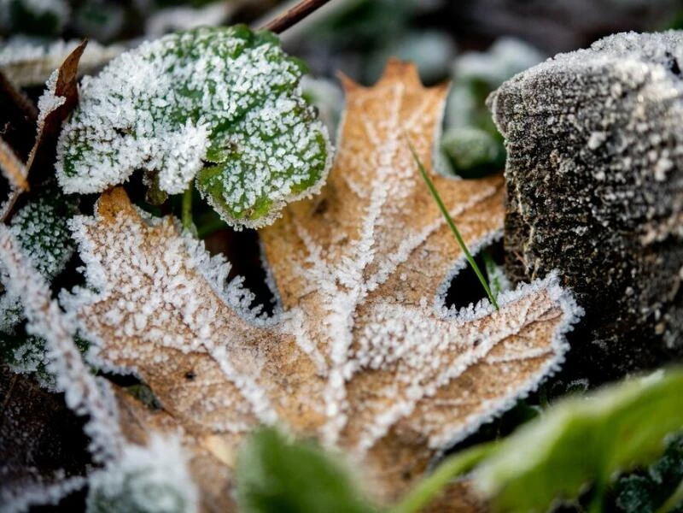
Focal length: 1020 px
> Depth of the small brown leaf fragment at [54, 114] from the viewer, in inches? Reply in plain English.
In camera coordinates, the small brown leaf fragment at [54, 114] has a depth of 5.7 in.
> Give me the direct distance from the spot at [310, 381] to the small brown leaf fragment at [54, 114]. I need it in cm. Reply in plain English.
Measured point to point, the spot at [310, 381] and the small brown leaf fragment at [54, 114] are 5.3 cm apart.
